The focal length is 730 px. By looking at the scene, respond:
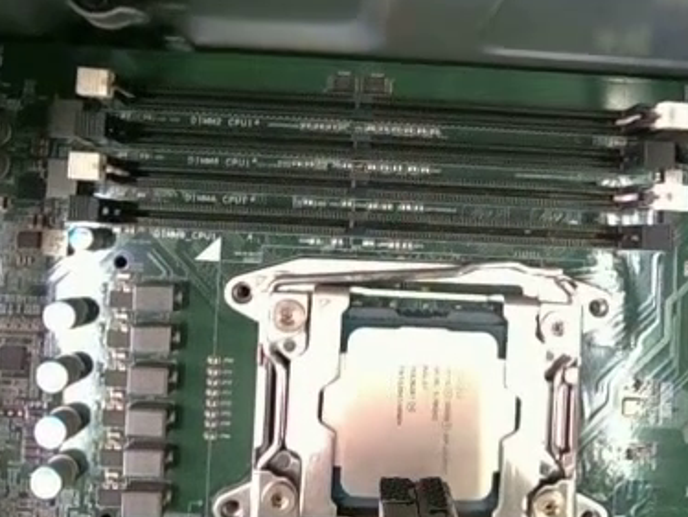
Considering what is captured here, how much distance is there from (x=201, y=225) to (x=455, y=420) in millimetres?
82

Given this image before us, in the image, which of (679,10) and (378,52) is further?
(378,52)

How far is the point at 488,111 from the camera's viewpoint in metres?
0.19

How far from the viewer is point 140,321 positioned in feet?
0.62

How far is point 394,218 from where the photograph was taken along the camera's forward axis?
191 millimetres

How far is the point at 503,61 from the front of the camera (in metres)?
0.19

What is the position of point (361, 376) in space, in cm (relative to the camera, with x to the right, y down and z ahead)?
(0.5, 2.9, 18.6)

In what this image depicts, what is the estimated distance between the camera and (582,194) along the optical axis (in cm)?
18.9

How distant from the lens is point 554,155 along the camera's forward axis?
0.19 meters

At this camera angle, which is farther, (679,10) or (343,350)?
(343,350)

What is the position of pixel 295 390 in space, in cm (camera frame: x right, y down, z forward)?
(-1.2, 3.3, 18.8)

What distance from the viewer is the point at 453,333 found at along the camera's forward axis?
0.605 feet

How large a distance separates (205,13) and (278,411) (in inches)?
3.98

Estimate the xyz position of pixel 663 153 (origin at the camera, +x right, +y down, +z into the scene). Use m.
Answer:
(0.078, -0.025, 0.171)

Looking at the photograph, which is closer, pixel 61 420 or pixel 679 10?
pixel 679 10

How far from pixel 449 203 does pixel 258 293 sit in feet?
0.18

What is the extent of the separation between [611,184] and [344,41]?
0.262ft

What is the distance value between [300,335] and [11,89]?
3.94 inches

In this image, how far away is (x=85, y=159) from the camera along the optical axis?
173 mm

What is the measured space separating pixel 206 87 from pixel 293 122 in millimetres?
24

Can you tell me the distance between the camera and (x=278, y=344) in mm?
189
